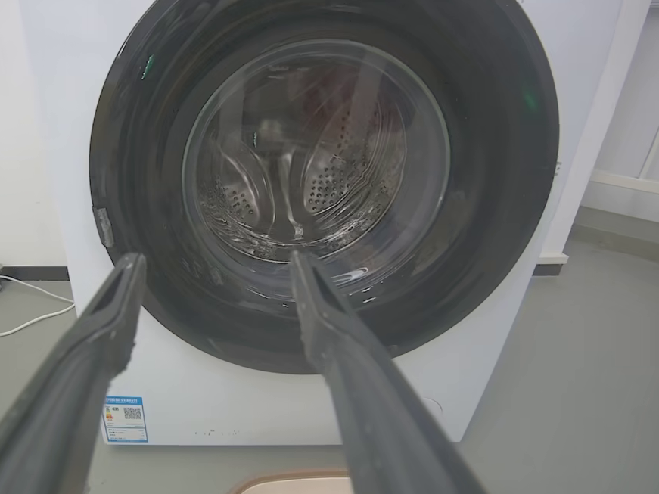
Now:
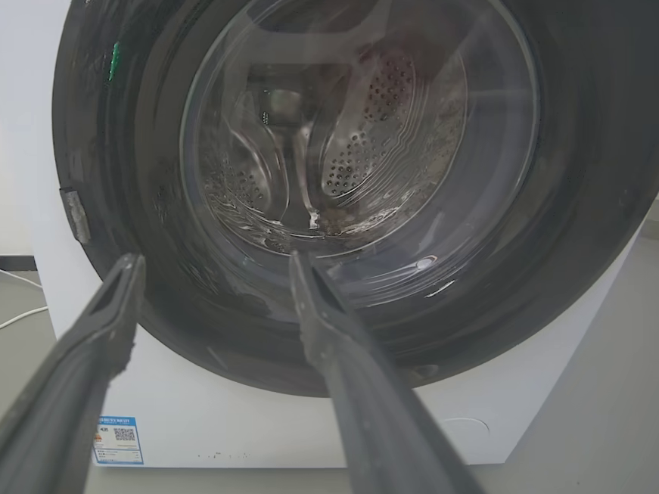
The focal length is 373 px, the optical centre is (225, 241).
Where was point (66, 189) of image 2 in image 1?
[97, 206]
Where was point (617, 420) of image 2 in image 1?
[567, 410]
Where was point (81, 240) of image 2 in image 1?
[106, 245]
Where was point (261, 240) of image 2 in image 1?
[250, 251]
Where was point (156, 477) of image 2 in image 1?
[158, 455]
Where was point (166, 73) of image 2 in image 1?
[173, 123]
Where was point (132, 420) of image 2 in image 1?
[140, 400]
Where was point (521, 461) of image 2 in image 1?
[478, 443]
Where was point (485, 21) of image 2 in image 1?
[406, 85]
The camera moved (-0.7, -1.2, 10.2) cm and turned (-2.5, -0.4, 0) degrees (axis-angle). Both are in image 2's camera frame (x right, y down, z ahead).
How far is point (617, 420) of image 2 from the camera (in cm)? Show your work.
Match in image 1: (567, 410)
Lens distortion: too large to triangulate
Estimated depth ≈ 60.9 cm
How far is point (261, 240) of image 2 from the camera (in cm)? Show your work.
Match in image 1: (250, 251)
Lens distortion: small
With the camera's turn undone = (250, 251) rotated by (2.5, 0.4, 0) degrees = (253, 235)
Shift in x = 253 - 261 = -8 px, too small to triangulate
Estimated depth ≈ 40.8 cm
